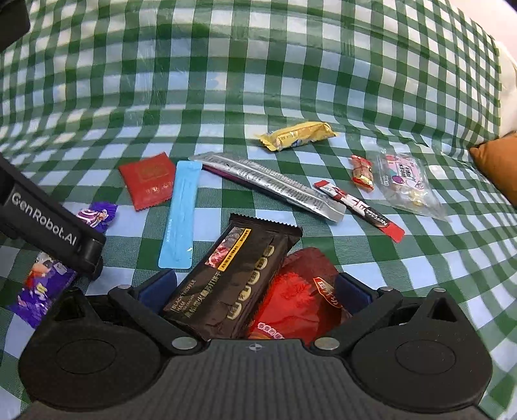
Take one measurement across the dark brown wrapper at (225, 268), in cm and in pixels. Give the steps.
Physical span ≈ 4.2 cm
Endpoints: (204, 256), (265, 292)
Apparent span = √((265 - 204)² + (292 - 256)²) = 71 px
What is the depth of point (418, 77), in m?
0.34
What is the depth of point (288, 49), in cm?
32.0
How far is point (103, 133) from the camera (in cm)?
28.6
